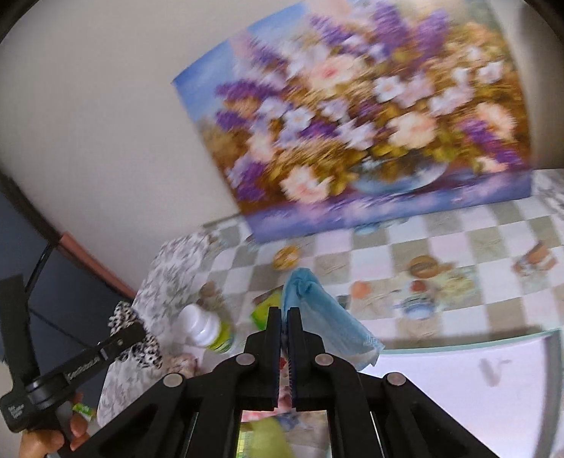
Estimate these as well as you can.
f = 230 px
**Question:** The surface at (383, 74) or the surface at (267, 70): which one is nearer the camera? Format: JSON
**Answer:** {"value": "surface at (383, 74)"}

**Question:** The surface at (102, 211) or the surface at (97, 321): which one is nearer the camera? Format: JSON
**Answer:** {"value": "surface at (102, 211)"}

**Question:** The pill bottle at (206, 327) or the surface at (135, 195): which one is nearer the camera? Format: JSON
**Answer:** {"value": "pill bottle at (206, 327)"}

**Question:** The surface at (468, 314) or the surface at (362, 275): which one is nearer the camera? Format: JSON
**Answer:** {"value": "surface at (468, 314)"}

